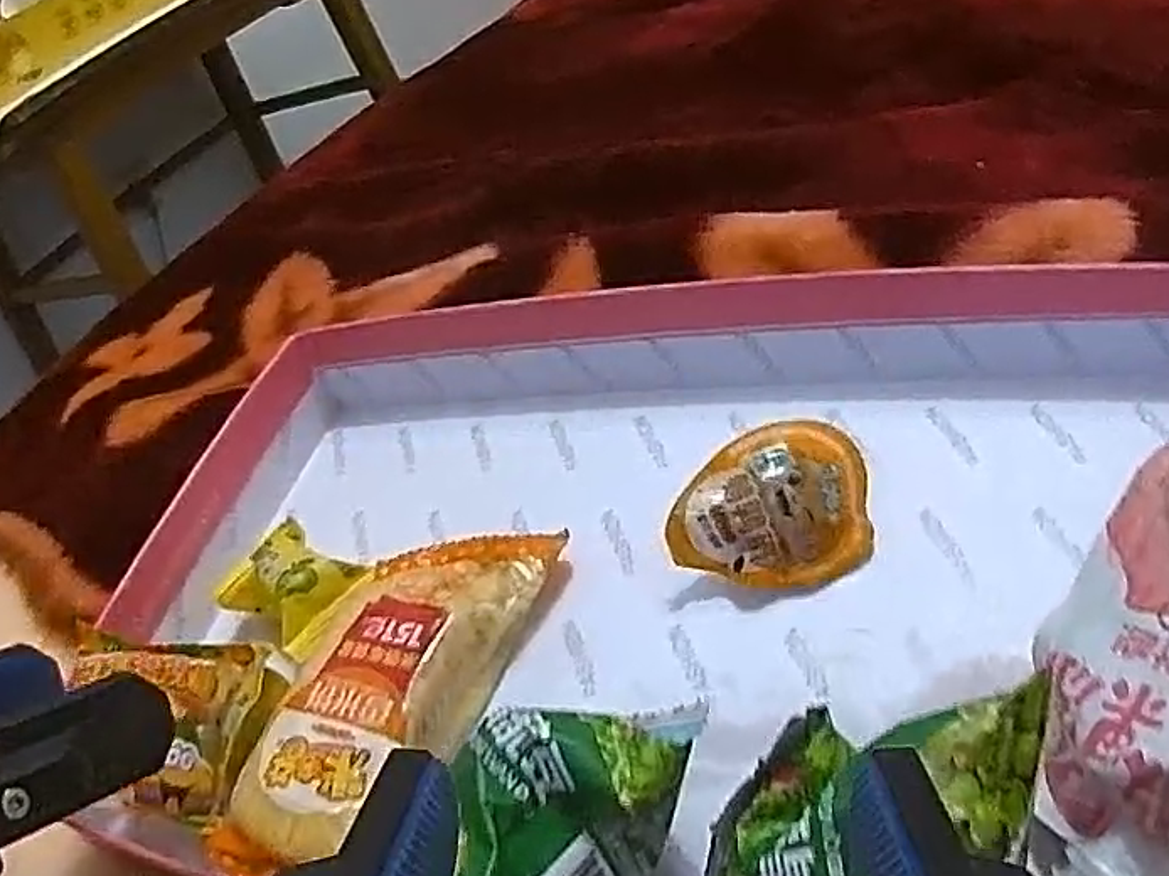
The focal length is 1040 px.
Q1. Suppose the orange jelly cup is pushed on its right side, camera view. Does it slide toward the orange-yellow biscuit pack?
a: yes
b: no
A1. a: yes

Q2. If the picture loses rows of pixels from its top, does the orange jelly cup outlast the orange-yellow biscuit pack?
a: no
b: yes
A2. a: no

Q3. If the image were flipped left-to-right, on which side of the orange jelly cup would the orange-yellow biscuit pack be, left or right?
a: right
b: left
A3. a: right

Q4. If rows were numbered upward starting from the bottom edge, which of the orange-yellow biscuit pack or the orange jelly cup would be in a higher-numbered row?
a: the orange jelly cup
b: the orange-yellow biscuit pack
A4. a: the orange jelly cup

